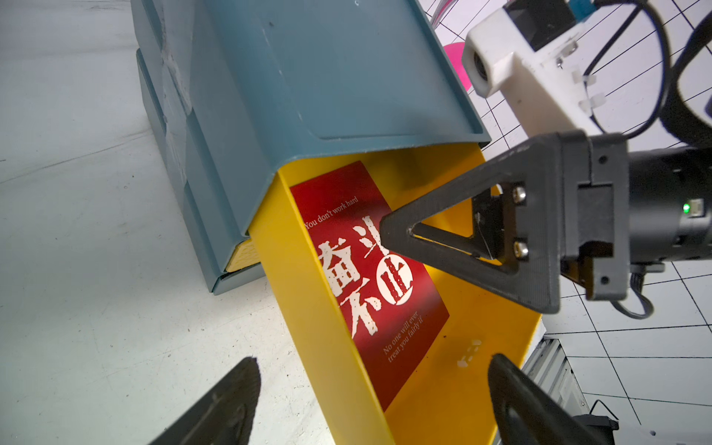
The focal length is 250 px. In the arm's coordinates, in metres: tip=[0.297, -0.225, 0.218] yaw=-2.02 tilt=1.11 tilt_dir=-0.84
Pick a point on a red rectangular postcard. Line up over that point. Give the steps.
Red rectangular postcard: at (384, 291)
Spot straight below the gripper: (329, 366)
Offset right in the image ~ 0.051 m
Offset up in the image ~ 0.044 m
Image right, in the arm's axes = (cos(yaw), sin(yaw)) = (cos(-2.02), sin(-2.02)) = (-0.434, -0.901)
Image up, in the arm's axes = (-sin(yaw), cos(yaw)) = (0.901, -0.434)
Move = offset right * image right + offset up * image up = 0.051 * (-0.434, -0.901) + 0.044 * (0.901, -0.434) = (0.018, -0.065) m
New position = tip + move = (0.297, -0.225) + (0.018, -0.065) = (0.315, -0.290) m
Length of the move = sqrt(0.018**2 + (-0.065)**2) = 0.067 m
Already lined up (within 0.02 m)? 0.067 >= 0.02, so no
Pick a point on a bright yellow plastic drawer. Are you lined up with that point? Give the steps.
Bright yellow plastic drawer: at (438, 410)
Spot straight below the gripper: (329, 366)
Offset right in the image ~ 0.067 m
Offset up in the image ~ -0.020 m
Image right, in the arm's axes = (cos(yaw), sin(yaw)) = (cos(-2.02), sin(-2.02)) = (-0.434, -0.901)
Image up, in the arm's axes = (-sin(yaw), cos(yaw)) = (0.901, -0.434)
Move = offset right * image right + offset up * image up = 0.067 * (-0.434, -0.901) + (-0.020) * (0.901, -0.434) = (-0.047, -0.052) m
New position = tip + move = (0.297, -0.225) + (-0.047, -0.052) = (0.250, -0.277) m
Length of the move = sqrt((-0.047)**2 + (-0.052)**2) = 0.070 m
Lined up (within 0.02 m)? 0.070 >= 0.02, so no
